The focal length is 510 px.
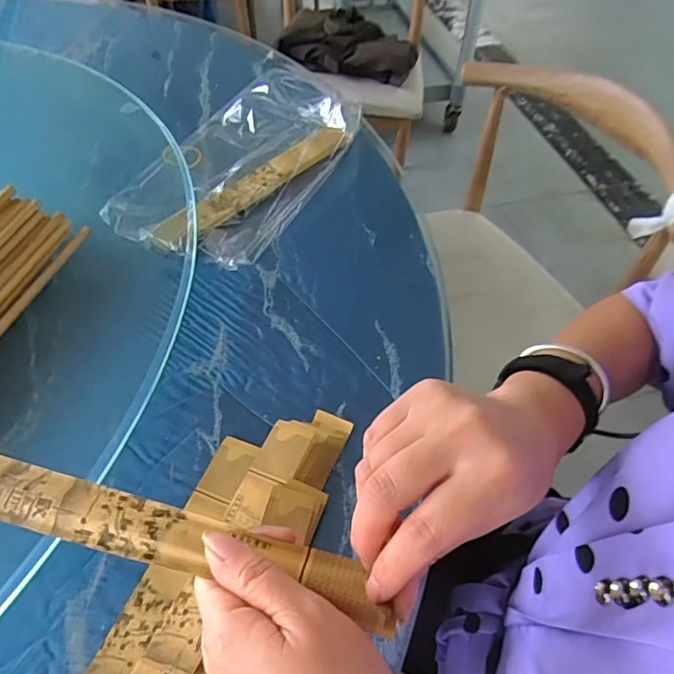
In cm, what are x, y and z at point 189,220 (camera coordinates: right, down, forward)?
(-13.9, -11.0, 48.5)

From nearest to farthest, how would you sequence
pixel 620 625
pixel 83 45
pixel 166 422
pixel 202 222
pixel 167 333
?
pixel 620 625 → pixel 166 422 → pixel 167 333 → pixel 202 222 → pixel 83 45

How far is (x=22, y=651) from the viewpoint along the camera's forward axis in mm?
294

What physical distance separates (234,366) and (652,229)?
585 millimetres

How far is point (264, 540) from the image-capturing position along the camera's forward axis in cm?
23.2

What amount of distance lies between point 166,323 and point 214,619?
29.0 cm

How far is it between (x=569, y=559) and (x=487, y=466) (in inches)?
5.19

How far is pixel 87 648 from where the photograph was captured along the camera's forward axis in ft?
0.968

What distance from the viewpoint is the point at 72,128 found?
1.973 feet

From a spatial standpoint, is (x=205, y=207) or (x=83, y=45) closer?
(x=205, y=207)

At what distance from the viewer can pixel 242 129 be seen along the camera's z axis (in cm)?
60.7

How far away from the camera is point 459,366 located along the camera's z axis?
2.599 ft

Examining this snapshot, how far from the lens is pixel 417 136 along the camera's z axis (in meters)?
1.875

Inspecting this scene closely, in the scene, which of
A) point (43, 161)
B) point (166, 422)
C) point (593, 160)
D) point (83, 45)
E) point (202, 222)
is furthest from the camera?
point (593, 160)

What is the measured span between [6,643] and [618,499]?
0.357 metres

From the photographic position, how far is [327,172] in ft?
1.769

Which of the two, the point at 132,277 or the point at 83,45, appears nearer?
the point at 132,277

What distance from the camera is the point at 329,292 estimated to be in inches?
18.51

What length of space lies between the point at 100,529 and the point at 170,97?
61.4cm

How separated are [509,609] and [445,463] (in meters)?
0.200

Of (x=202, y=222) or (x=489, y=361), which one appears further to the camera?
(x=489, y=361)

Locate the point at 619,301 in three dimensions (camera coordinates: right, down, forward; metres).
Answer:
(0.223, -0.028, 0.395)

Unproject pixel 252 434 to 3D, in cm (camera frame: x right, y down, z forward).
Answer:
(-6.4, 7.3, 38.0)
